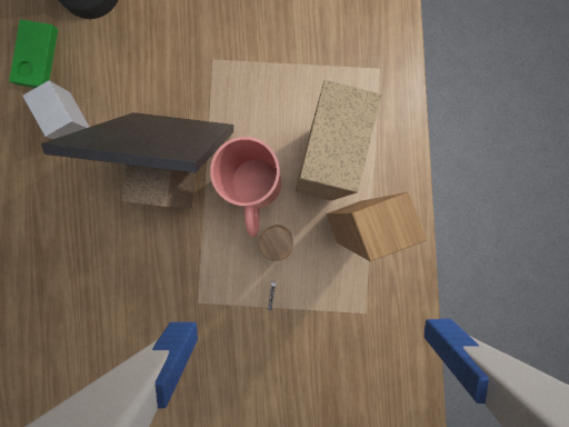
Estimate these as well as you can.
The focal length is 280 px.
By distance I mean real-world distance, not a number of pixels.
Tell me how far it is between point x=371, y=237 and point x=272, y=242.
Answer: Approx. 130 mm.
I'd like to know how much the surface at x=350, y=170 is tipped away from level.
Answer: Approx. 0°.
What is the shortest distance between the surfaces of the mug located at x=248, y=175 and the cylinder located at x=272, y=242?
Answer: Approx. 5 mm.
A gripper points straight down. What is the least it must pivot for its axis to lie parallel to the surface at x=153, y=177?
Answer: Approx. 90°.
